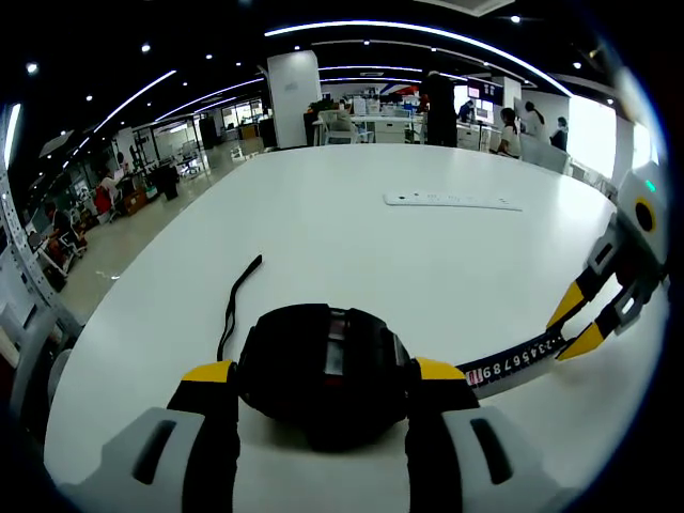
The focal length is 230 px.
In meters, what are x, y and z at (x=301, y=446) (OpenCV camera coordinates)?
(-0.019, 0.118, 0.106)

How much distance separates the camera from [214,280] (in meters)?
0.238

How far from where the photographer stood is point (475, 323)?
165mm

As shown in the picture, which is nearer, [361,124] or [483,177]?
[483,177]

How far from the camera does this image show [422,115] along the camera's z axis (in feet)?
7.756

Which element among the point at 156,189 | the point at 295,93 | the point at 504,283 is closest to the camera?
the point at 504,283

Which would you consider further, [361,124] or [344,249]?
[361,124]

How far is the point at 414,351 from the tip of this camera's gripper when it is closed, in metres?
0.072

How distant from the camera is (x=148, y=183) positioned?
321.8cm

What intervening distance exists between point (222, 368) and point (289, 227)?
0.251 meters

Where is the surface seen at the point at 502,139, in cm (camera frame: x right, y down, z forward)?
(255.2, -179.3, 229.4)

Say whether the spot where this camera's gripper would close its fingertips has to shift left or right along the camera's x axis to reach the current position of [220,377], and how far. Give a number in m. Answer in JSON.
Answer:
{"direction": "left", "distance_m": 0.052}

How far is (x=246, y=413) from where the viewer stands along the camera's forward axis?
0.405ft

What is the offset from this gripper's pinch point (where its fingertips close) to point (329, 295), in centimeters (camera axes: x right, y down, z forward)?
(-0.6, -2.5, 9.4)

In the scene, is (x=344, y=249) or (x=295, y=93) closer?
(x=344, y=249)

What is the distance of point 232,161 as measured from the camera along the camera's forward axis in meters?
3.985

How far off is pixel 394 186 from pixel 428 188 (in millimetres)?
68

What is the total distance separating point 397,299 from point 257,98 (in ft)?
20.525

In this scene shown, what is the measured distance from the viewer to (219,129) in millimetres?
4729

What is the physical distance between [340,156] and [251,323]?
1.992ft

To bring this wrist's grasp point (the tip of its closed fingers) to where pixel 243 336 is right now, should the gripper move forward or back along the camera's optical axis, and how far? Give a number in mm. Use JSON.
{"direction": "forward", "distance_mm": 62}

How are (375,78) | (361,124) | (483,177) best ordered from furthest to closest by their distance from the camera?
(375,78) > (361,124) > (483,177)

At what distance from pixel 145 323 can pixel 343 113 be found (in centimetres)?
276.0

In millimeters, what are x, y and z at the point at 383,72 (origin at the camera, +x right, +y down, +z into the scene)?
(1328, -4894, 4289)

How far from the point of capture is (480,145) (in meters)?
2.559

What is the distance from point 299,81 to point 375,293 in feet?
18.082

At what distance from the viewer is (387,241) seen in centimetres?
27.1
